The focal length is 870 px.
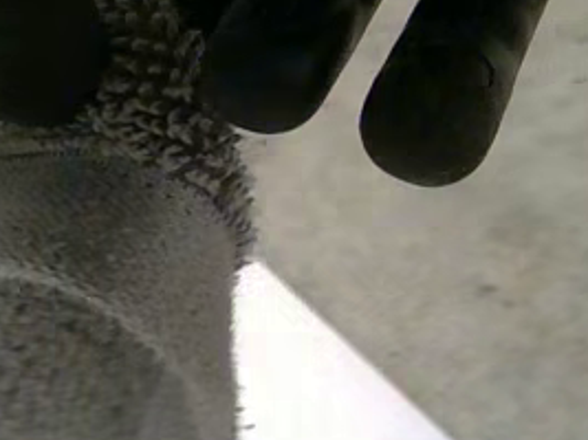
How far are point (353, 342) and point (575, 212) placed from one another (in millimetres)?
194

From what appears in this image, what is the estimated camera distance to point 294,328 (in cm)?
67.8

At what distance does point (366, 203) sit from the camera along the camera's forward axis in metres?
0.69

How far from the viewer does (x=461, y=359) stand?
2.275ft

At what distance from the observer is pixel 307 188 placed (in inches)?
27.58

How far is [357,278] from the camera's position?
0.70m

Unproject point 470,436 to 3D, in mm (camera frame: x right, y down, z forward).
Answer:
(133, 167, 704)

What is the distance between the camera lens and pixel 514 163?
64.8 cm

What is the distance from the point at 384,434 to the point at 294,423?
0.09m

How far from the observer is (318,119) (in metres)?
0.68

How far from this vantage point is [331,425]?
24.15 inches

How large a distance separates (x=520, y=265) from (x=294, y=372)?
0.599 feet

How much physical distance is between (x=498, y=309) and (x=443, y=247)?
5.9 centimetres

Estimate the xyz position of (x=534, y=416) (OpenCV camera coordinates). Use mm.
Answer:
(175, 146, 686)

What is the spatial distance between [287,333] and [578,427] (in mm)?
221

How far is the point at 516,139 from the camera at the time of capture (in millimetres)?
644

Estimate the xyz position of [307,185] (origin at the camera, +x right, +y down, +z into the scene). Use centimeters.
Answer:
(0.9, -2.7, 70.0)
